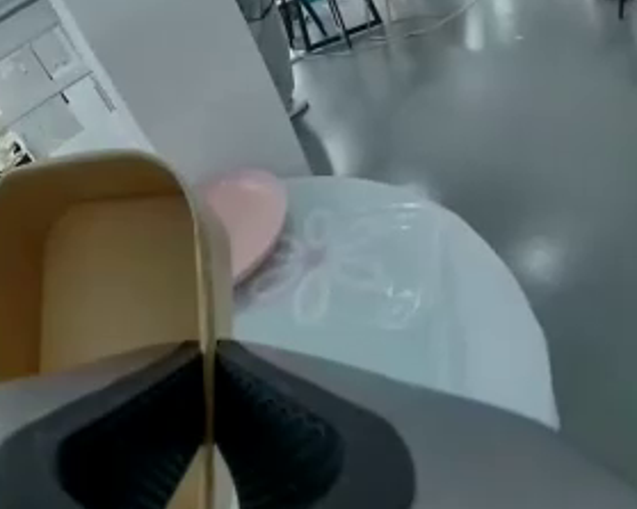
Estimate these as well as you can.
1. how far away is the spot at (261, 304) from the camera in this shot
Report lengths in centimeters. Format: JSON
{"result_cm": 38.9}
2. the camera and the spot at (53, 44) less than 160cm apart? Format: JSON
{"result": false}
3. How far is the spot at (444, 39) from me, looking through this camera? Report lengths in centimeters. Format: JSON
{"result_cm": 194.2}
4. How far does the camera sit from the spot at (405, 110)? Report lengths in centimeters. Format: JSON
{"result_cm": 160.4}
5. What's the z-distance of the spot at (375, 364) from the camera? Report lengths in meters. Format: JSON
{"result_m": 0.319}
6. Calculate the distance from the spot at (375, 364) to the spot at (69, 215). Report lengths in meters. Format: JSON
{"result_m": 0.273}
